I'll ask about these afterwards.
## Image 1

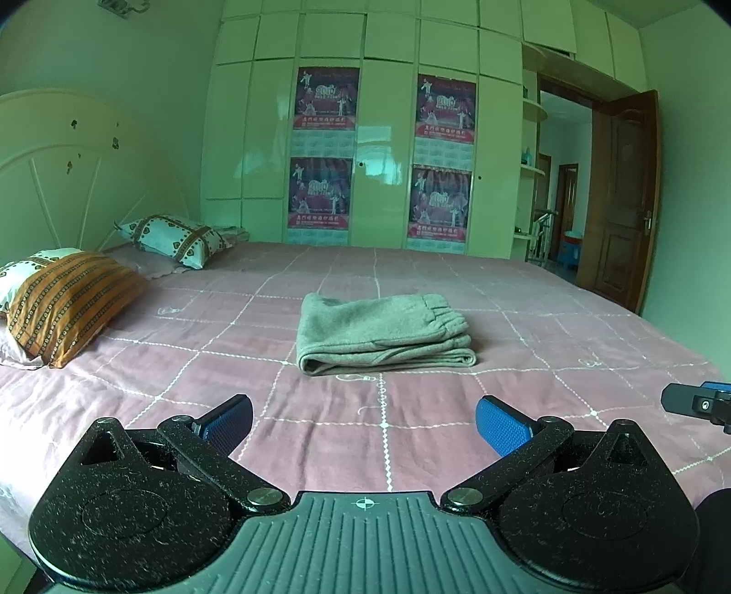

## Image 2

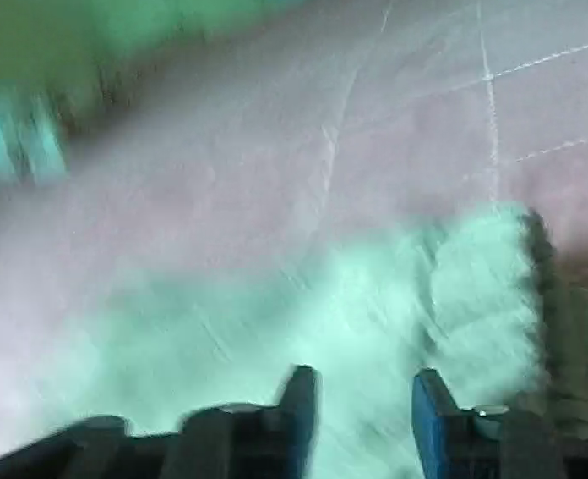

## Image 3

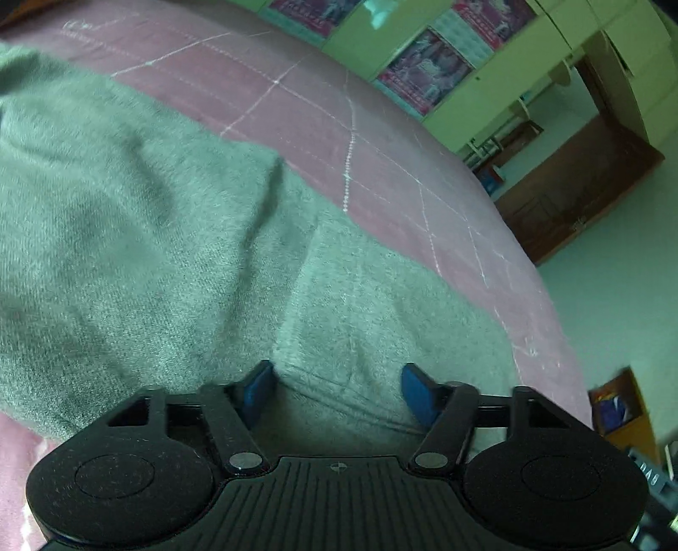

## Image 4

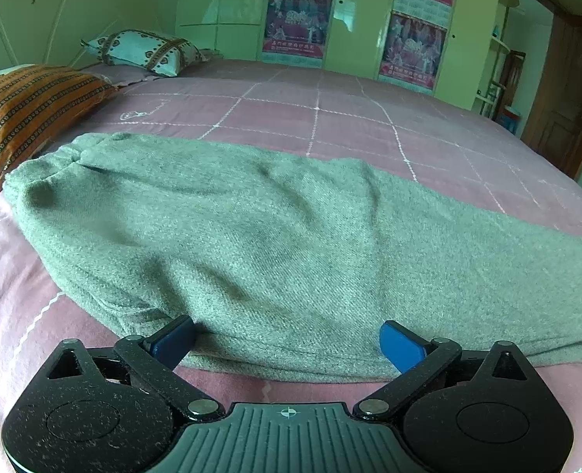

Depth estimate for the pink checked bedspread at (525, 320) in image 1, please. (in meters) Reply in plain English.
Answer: From the lens, the pink checked bedspread at (525, 320) in image 1 is about 0.78 m away.
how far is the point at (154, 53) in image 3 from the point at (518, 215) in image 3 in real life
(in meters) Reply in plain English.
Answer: The direct distance between the point at (518, 215) in image 3 and the point at (154, 53) in image 3 works out to 3.09 m.
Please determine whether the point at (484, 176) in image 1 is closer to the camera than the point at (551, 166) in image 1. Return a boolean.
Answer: True
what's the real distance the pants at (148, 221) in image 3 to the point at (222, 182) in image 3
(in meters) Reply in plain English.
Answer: The straight-line distance between the pants at (148, 221) in image 3 and the point at (222, 182) in image 3 is 0.06 m.
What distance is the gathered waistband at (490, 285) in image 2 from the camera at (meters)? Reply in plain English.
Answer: The distance from the camera to the gathered waistband at (490, 285) in image 2 is 0.19 m.
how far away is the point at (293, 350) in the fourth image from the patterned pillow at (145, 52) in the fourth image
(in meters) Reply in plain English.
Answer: The vector from the patterned pillow at (145, 52) in the fourth image to the point at (293, 350) in the fourth image has a length of 0.94 m.
